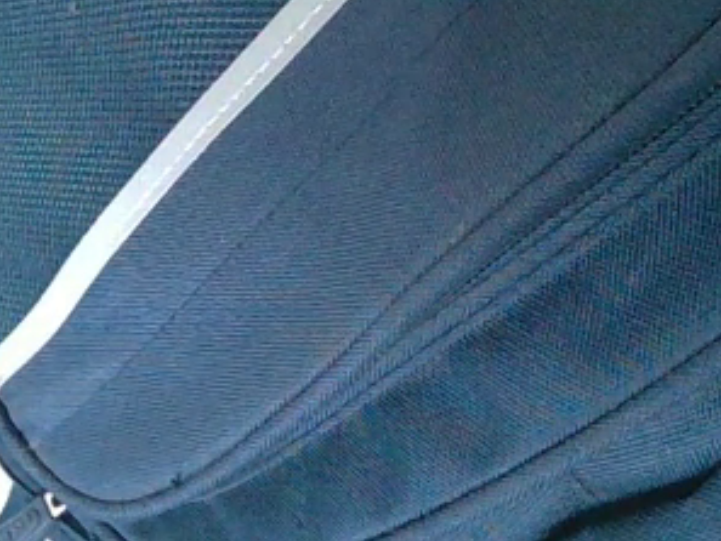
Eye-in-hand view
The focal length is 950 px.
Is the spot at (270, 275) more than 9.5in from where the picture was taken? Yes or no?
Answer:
no
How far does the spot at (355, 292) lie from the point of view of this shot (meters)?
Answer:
0.17m
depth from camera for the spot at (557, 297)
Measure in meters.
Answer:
0.15m
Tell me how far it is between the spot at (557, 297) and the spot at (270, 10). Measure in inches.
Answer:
3in
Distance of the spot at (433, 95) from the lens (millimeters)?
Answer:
156mm
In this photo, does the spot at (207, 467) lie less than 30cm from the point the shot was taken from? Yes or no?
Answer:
yes
